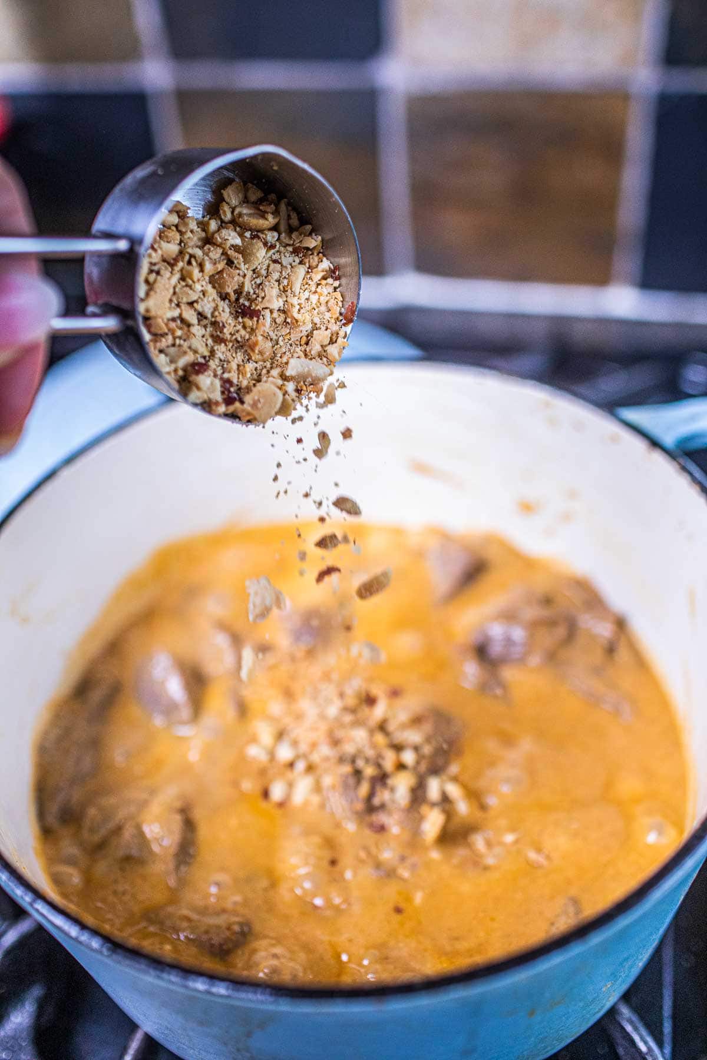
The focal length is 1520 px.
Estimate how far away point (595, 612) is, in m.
0.64
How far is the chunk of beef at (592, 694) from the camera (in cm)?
62.1
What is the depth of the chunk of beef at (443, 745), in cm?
59.9
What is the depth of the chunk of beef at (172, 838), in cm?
57.8
